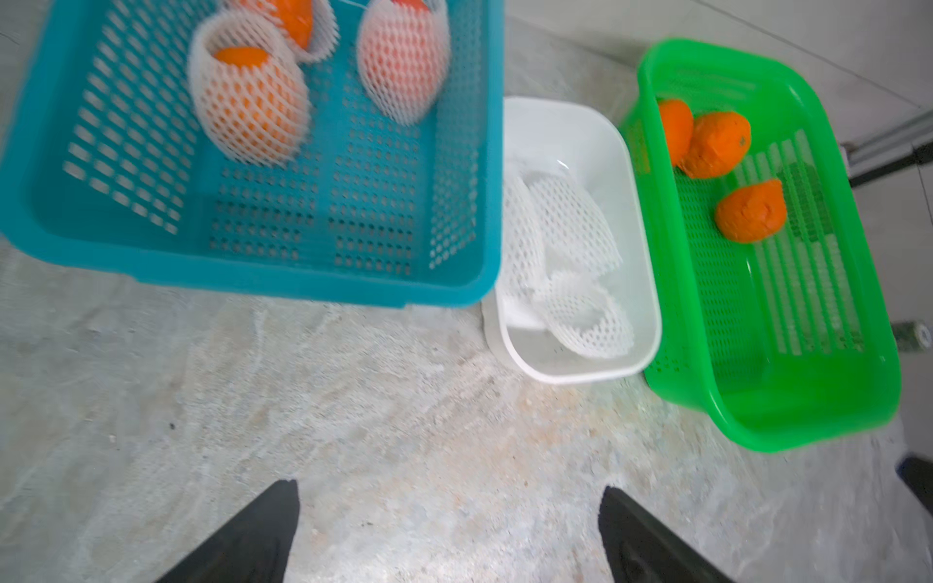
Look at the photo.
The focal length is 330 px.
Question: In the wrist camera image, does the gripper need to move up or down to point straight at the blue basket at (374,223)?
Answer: Camera frame says up.

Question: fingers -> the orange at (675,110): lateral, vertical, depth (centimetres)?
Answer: Should be 23.5 cm to the right, 10.6 cm up and 33.0 cm forward.

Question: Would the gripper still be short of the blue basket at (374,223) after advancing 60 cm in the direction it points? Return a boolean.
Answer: false

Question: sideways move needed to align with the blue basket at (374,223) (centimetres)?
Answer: Roughly 7.3 cm to the left.

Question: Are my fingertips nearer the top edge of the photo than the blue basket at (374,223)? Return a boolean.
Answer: False.

